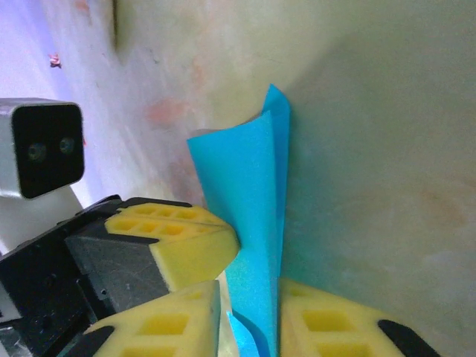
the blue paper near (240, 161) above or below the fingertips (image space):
above
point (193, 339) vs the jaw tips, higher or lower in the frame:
lower
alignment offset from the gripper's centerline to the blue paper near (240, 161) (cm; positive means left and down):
[0, -3]
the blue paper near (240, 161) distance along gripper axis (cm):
4
